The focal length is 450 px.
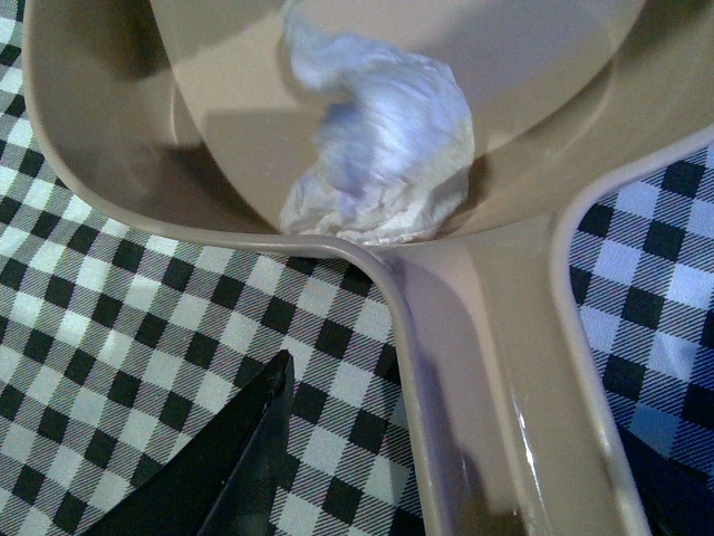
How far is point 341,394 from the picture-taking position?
0.455 ft

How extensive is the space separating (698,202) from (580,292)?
0.150 ft

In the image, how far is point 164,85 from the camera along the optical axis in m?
0.18

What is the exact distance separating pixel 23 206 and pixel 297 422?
0.15m

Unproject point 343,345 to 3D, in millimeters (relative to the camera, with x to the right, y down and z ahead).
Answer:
(-4, 23, 142)

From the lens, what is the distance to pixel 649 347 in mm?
128

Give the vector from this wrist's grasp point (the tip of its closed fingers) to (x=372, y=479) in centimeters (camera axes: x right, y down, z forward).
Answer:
(-0.4, 3.9, 2.9)

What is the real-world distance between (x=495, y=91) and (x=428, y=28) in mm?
34

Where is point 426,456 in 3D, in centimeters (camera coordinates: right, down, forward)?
(1.2, 3.1, 7.5)

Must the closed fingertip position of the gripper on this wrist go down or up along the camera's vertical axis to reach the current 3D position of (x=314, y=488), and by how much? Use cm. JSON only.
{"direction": "down", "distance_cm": 4.4}

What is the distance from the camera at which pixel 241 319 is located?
5.97 inches

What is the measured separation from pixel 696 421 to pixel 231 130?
0.583ft

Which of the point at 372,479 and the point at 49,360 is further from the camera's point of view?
the point at 49,360

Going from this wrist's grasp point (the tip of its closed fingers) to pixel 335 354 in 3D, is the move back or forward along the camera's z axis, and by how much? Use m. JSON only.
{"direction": "forward", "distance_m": 0.040}

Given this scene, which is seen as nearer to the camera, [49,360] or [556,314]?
[556,314]

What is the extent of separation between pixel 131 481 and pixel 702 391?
17.6cm

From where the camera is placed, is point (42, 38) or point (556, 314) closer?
point (556, 314)

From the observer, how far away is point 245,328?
15.1 cm

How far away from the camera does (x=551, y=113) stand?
0.15 metres

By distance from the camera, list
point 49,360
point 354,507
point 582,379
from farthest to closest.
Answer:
point 49,360, point 354,507, point 582,379

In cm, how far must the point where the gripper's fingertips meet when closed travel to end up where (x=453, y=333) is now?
1.8

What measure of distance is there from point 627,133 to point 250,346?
13.8 centimetres

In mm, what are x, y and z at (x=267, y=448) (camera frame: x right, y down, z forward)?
(-16, 32, 80)

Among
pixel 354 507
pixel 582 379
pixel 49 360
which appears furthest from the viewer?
pixel 49 360

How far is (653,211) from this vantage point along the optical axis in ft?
0.45

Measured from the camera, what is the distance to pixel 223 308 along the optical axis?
0.505 ft

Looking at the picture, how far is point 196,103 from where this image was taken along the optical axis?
17.4 cm
